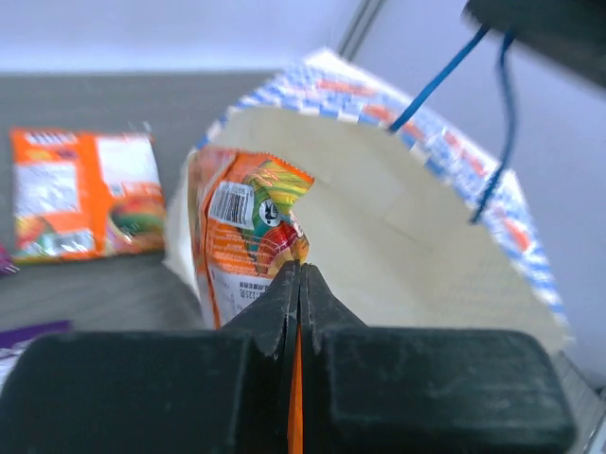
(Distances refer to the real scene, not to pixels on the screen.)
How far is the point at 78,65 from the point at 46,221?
10.27 inches

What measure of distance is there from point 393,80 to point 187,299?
1.814 feet

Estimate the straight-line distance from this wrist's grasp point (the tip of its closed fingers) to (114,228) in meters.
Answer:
0.264

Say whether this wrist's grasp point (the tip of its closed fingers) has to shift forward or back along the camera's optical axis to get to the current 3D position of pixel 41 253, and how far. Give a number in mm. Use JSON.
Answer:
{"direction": "forward", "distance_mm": 164}

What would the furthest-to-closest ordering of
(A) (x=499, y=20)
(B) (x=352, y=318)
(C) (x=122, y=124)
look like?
(C) (x=122, y=124) > (A) (x=499, y=20) > (B) (x=352, y=318)

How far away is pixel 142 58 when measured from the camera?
52.7cm

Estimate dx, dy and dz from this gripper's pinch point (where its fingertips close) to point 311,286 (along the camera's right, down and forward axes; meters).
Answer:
(0.005, 0.001, -0.035)

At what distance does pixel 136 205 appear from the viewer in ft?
1.207

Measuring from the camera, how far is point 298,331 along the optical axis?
0.085 m

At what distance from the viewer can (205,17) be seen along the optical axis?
53.3 cm

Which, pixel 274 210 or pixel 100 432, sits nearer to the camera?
pixel 100 432

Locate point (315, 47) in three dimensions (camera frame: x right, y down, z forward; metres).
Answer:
(0.024, -0.344, 0.703)

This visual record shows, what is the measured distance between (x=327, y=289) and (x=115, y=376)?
0.084 metres

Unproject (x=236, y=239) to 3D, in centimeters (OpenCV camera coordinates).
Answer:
(-2.8, 0.5, 15.4)

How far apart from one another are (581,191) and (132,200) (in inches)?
22.70

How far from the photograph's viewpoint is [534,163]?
0.545 meters

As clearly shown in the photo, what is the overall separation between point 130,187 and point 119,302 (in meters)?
0.117

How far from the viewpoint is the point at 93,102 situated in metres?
0.448

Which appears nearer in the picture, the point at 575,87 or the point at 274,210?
the point at 274,210

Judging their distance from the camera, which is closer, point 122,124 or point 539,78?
point 122,124

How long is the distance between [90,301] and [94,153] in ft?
0.513

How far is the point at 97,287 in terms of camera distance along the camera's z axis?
329 millimetres

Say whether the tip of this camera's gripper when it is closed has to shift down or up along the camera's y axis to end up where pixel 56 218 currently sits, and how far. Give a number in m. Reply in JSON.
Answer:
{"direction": "up", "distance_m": 0.027}

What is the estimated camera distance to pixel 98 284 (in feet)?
1.084

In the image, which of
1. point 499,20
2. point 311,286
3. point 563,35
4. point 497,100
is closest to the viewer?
point 311,286

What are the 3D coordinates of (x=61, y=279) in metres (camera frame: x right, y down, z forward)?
(-0.211, 0.044, 0.321)

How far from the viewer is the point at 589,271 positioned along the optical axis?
0.530 m
